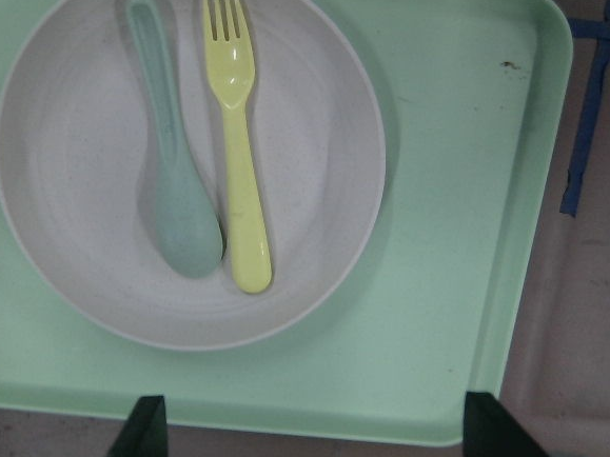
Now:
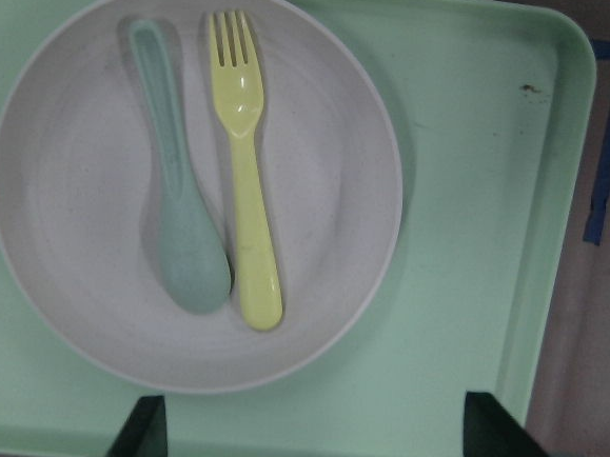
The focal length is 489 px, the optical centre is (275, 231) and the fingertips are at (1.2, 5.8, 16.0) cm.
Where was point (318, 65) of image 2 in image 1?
[307, 40]
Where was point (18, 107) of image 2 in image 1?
[20, 78]
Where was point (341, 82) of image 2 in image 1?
[328, 56]
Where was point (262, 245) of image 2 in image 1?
[252, 212]
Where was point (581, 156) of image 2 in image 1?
[557, 131]
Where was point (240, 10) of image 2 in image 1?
out of view
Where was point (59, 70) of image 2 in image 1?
[59, 42]
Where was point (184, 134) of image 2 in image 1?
[179, 105]
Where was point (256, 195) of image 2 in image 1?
[247, 164]
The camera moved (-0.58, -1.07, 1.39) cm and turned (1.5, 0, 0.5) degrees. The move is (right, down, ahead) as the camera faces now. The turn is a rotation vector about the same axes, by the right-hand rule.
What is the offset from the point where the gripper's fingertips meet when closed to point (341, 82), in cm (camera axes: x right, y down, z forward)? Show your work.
In image 1: (328, 56)
Lens distortion: small
With the camera's turn undone = (328, 56) rotated by (-1.5, 0, -0.5) degrees = (326, 70)
Disparity in x = 326 - 341 = -15 px
Pixels from centre = 326 - 275 = 51 px
Depth = (focal length * move right - pixels from centre * move ahead) / disparity = (489 * (-0.58) - 51 * 1.39) / (-15) = (-283.62 - 70.89) / (-15) = -354.51 / (-15) = 23.6 cm
Right of the camera = (x - centre x) * depth / focal length = (341 - 275) * 23.6 / 489 = 3.2 cm
Down from the camera = (y - centre y) * depth / focal length = (82 - 231) * 23.6 / 489 = -7.2 cm
From the fingertips = (right, down, depth) - fingertips = (3.2, -7.2, 23.6) - (1.2, 5.8, 16.0) = (2.0, -13.0, 7.6) cm
Between the fingers? no
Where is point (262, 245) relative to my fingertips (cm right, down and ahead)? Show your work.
In image 1: (252, 212)
Lens distortion: small
With the camera's turn undone = (252, 212) rotated by (-1.5, 0, -0.5) degrees = (252, 225)
Disparity in y = 225 - 245 = -20 px
Pixels from centre = 225 - 231 = -6 px
Depth = (focal length * move down - pixels from centre * move ahead) / disparity = (489 * (-1.07) - (-6) * 1.39) / (-20) = (-523.23 - (-8.34)) / (-20) = -514.89 / (-20) = 25.7 cm
Right of the camera = (x - centre x) * depth / focal length = (262 - 275) * 25.7 / 489 = -0.7 cm
Down from the camera = (y - centre y) * depth / focal length = (245 - 231) * 25.7 / 489 = 0.7 cm
From the fingertips = (right, down, depth) - fingertips = (-0.7, 0.7, 25.7) - (1.2, 5.8, 16.0) = (-1.9, -5.1, 9.7) cm
Between the fingers? no
